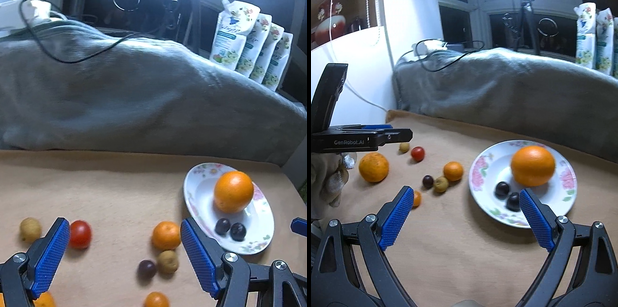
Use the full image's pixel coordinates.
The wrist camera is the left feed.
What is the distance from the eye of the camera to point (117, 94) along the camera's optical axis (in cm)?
24.1

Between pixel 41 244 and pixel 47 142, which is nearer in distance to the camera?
pixel 41 244

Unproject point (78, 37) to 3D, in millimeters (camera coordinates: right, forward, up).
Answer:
(-87, 187, 149)

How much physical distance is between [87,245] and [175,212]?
134mm

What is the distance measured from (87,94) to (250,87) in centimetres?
27.4

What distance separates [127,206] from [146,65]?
7.68 inches

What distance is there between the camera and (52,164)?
0.257 metres

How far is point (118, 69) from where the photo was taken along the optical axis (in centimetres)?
22.4

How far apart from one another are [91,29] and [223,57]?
1.212 feet

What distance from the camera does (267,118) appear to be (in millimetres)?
344

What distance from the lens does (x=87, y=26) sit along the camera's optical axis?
0.197 m

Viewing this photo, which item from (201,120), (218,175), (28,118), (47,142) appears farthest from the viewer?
(218,175)

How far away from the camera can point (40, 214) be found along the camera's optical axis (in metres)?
0.194

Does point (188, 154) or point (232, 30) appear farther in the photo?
point (232, 30)

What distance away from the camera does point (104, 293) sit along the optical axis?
0.147 meters

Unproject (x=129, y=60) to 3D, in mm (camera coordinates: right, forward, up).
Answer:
(-28, 223, 125)

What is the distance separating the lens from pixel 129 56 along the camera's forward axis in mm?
221
